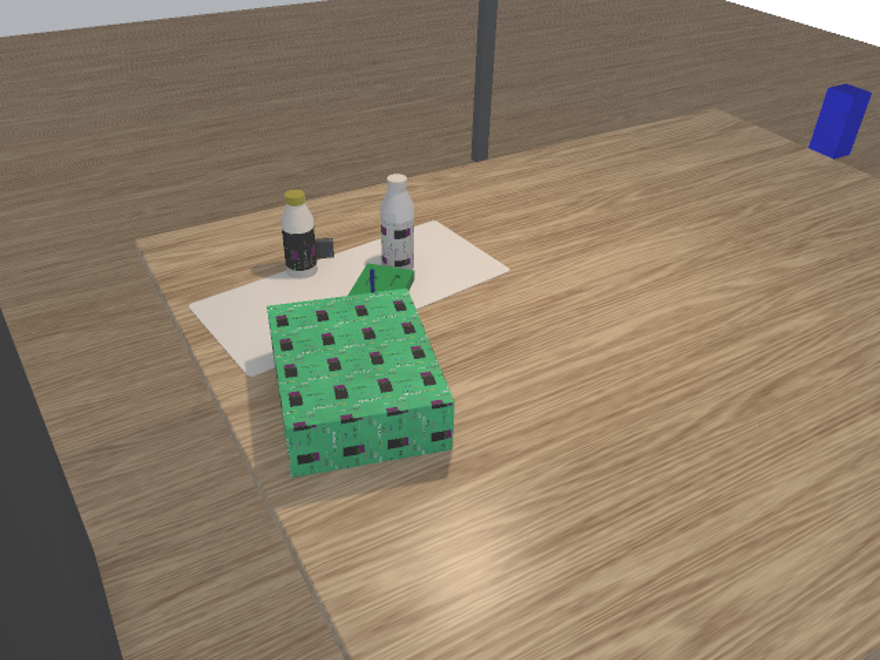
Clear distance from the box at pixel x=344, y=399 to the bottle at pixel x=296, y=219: 0.179 m
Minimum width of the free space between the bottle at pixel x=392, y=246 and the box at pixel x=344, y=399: 0.159 m
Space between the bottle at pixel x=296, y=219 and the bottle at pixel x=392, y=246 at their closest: 0.104 m
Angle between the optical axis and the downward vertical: 54°
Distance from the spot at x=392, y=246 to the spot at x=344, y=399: 0.396 m
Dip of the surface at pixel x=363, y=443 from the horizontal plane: 90°
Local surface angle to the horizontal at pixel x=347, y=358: 0°
